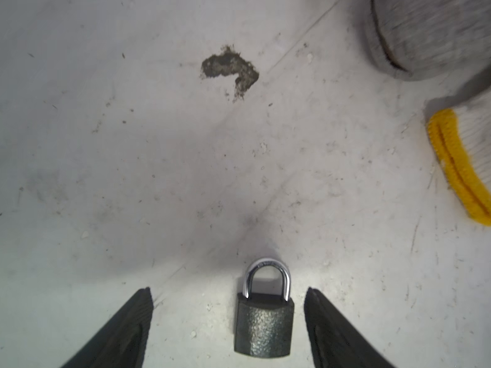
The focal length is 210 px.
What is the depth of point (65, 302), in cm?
12.3
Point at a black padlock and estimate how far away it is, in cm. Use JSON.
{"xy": [265, 312], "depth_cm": 11.4}
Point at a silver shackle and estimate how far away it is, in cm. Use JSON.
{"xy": [261, 262], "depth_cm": 12.2}
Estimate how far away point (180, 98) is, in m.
0.118
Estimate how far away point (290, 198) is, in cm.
12.2
